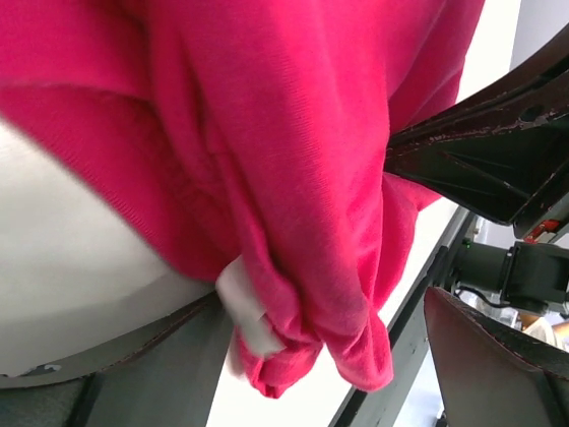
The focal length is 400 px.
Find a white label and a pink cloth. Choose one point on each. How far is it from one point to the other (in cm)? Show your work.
White label: pixel (247, 310), depth: about 12.0 cm
Pink cloth: pixel (315, 306), depth: about 12.6 cm
Difference across the image: about 2.0 cm
Depth difference = 12.6 - 12.0 = 0.6 cm
Distance = sqrt(difference across the image^2 + depth difference^2) = sqrt(2.0^2 + 0.6^2) = 2.1 cm
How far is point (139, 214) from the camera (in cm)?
10.0
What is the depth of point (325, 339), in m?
0.138
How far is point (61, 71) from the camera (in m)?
0.075
